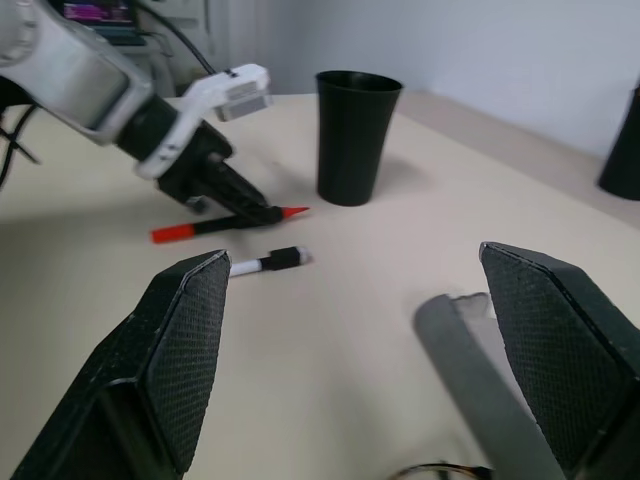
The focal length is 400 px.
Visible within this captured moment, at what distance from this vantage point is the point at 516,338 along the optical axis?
3.29 inches

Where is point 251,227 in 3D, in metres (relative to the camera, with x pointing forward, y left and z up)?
(0.353, 0.057, 0.010)

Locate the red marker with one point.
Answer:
(189, 230)

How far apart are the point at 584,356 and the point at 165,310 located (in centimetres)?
7.0

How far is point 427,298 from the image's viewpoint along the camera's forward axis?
0.289m

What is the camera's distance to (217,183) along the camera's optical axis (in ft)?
1.004

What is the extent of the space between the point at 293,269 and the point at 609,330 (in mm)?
253

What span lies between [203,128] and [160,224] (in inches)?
3.95

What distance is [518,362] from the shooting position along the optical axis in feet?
0.271

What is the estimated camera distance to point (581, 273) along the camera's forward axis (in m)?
0.075

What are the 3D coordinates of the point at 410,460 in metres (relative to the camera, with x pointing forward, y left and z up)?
(0.188, -0.045, -0.106)

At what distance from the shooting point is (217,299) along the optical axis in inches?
3.61

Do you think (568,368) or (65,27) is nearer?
(568,368)

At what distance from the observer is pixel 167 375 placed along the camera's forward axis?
0.064m

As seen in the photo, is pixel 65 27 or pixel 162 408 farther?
pixel 65 27

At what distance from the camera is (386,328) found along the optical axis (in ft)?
0.857

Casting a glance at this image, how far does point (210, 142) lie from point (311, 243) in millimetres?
115

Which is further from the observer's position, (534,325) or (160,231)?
(160,231)
